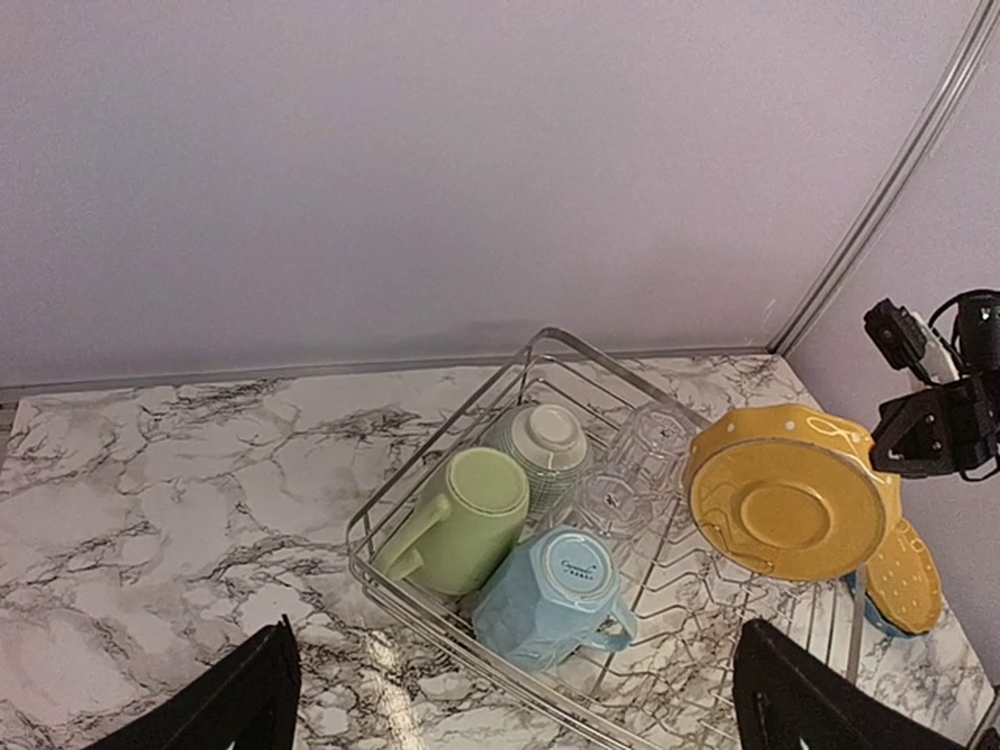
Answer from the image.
Question: Which one, the pale green cup or the yellow plate at (786, 492), is farther from the gripper's fingertips?
Answer: yellow plate

Question: From the camera's view, does the gripper sit left or right of the light blue mug?
Answer: left

